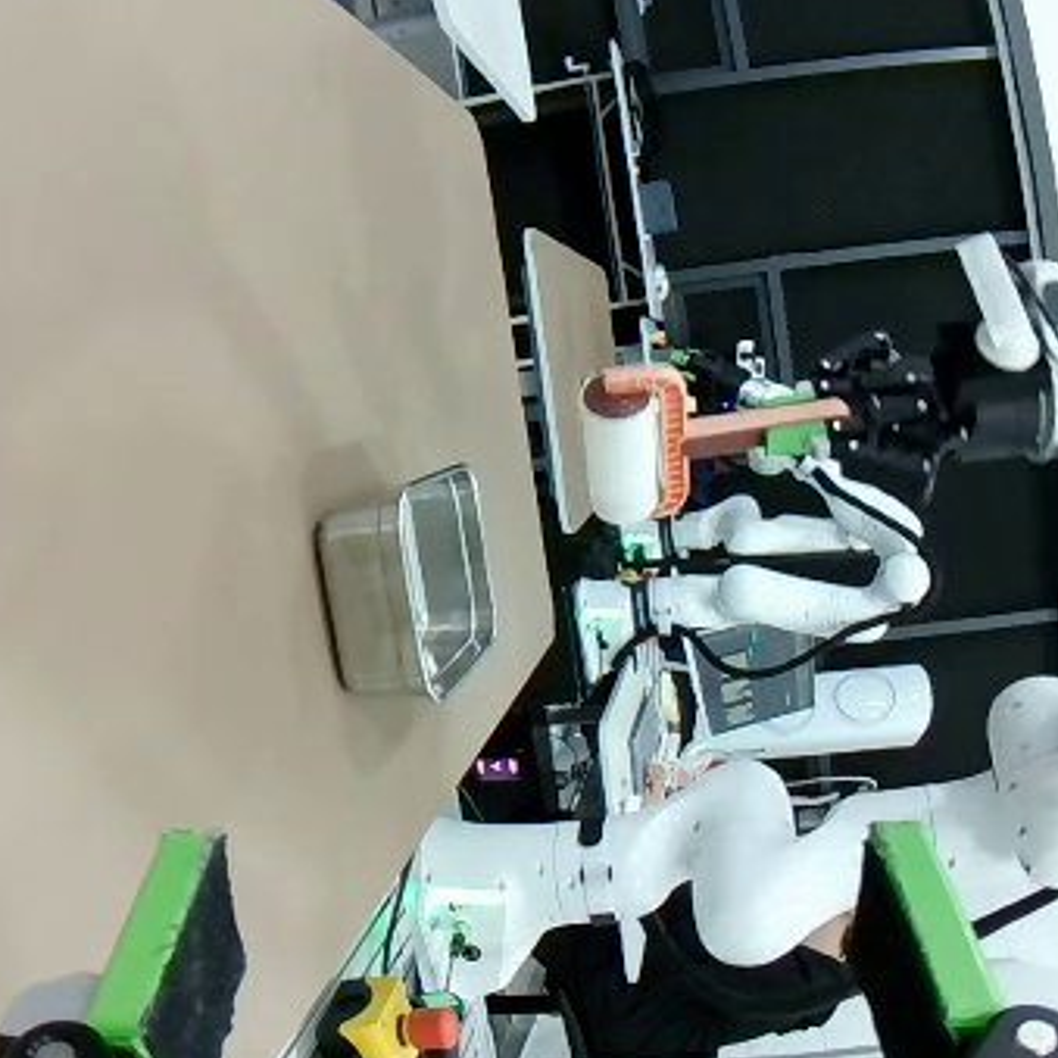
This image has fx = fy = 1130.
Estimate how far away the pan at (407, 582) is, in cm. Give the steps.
Actual size ~ 11.1 cm
Edge pixels: (394, 495), (419, 693)
Size in the image = sqrt((419 - 394)**2 + (693 - 495)**2) = 200 px
Distance = focal length * actual size / size in the image = 1130 * 11.1 / 200 = 62.7 cm
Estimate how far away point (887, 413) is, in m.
0.675
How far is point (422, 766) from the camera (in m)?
0.752
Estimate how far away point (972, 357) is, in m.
0.652
